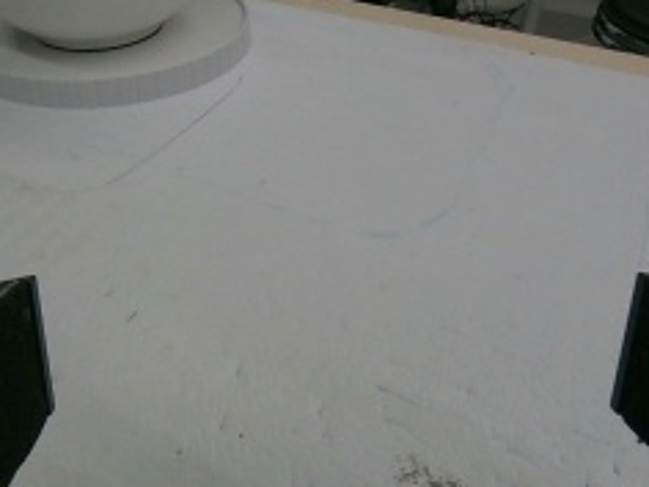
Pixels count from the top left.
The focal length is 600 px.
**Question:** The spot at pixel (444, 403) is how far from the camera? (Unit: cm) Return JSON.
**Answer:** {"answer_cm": 17.6}

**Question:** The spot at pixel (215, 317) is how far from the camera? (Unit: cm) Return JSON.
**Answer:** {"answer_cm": 19.5}

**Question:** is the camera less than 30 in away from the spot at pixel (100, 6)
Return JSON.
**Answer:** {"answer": true}

